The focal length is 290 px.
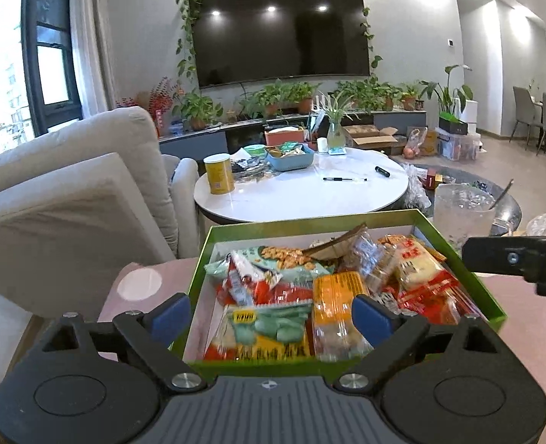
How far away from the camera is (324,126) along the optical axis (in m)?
1.285

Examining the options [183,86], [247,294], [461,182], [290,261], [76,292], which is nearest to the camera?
[247,294]

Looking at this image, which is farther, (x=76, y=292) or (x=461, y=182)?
(x=461, y=182)

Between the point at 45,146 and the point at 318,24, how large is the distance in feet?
8.234

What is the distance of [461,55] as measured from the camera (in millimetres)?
2466

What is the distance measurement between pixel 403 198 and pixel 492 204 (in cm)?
56.2

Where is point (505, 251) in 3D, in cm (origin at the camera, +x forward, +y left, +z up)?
(10.1, -11.0, -1.2)

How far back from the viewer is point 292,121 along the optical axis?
7.591 ft

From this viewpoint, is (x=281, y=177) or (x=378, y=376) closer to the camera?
(x=378, y=376)

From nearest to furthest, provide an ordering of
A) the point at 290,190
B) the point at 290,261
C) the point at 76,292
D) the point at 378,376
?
the point at 378,376 < the point at 290,261 < the point at 76,292 < the point at 290,190

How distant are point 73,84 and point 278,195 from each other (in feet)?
6.640

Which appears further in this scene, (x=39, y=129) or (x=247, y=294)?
(x=39, y=129)

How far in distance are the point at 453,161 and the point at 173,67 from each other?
2.686m

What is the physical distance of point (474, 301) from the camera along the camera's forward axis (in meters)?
0.217

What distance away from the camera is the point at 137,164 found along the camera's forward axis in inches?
19.54

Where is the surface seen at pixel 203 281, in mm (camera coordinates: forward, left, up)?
(304, 77, -65)

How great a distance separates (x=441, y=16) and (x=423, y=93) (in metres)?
1.121

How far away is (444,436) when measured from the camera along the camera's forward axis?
36 millimetres

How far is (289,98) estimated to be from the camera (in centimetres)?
231.1

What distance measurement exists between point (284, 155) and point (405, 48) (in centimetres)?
241.8

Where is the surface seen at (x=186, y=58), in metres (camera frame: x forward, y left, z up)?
(2.065, 0.729, 1.393)

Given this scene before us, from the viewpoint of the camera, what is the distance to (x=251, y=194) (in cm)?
90.5

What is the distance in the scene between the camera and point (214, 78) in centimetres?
219.2
